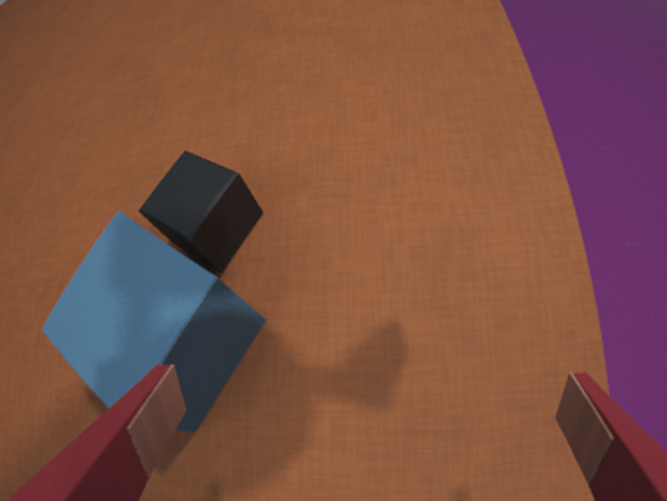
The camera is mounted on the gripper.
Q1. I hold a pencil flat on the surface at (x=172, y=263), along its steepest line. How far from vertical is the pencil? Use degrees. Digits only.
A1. 90

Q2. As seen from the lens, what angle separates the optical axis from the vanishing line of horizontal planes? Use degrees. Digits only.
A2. 63

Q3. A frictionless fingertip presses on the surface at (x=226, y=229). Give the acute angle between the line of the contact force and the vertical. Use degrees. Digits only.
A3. 90

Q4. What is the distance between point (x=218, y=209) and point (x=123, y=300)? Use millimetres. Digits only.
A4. 64

